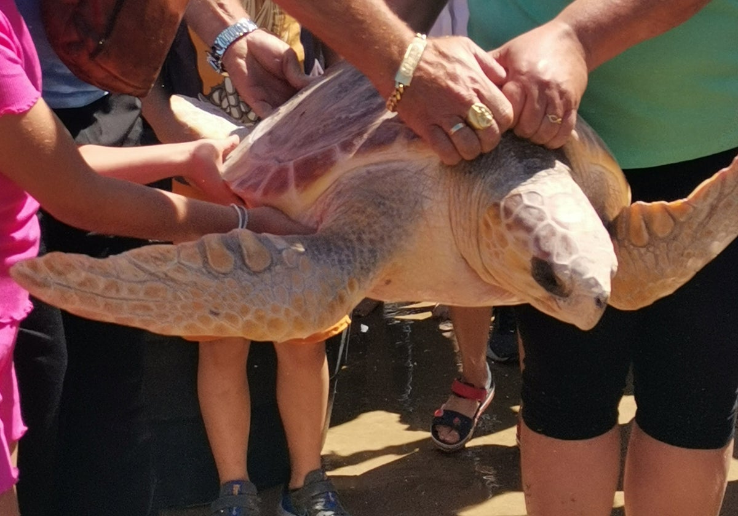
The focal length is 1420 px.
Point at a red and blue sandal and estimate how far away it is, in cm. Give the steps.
Location: (460, 418)
Opposite edges: (438, 448), (491, 372)
Span in the image = sqrt((491 - 438)^2 + (448 - 372)^2) = 93 px
Physical span ≈ 14.3 cm
Depth = focal length * physical span / span in the image = 1420 * 14.3 / 93 = 218.3 cm
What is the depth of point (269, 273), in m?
1.24
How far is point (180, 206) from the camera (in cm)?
129.3
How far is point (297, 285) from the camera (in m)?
1.25
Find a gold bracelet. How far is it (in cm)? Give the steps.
Location: (406, 69)
Opposite edges: (390, 110), (422, 34)
Span in the image = sqrt((422 - 390)^2 + (110 - 34)^2) = 82 px
Physical span ≈ 7.3 cm
Depth = focal length * physical span / span in the image = 1420 * 7.3 / 82 = 126.4 cm
